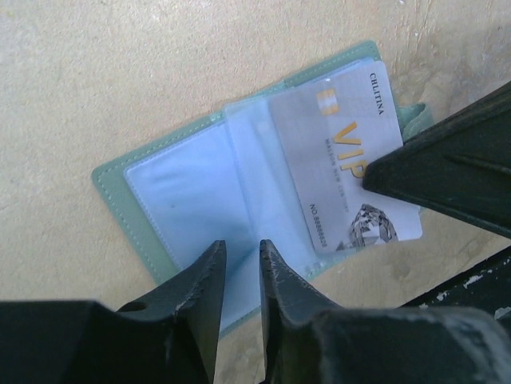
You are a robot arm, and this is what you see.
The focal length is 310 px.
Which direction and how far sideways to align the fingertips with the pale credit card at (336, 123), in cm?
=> 4.8 to the right
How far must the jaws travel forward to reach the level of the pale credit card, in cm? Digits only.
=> 5.1
